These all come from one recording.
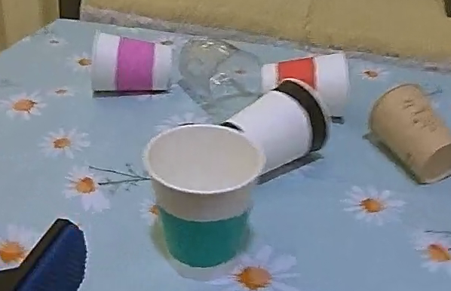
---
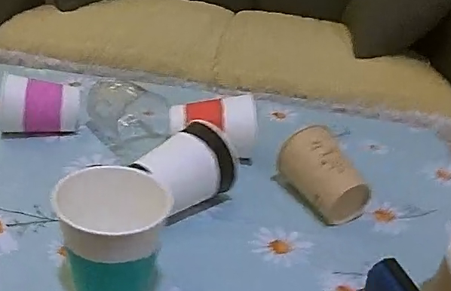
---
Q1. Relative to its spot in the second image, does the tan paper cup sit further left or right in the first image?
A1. right

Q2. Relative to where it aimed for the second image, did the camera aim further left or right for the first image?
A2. left

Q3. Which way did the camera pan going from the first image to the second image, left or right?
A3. right

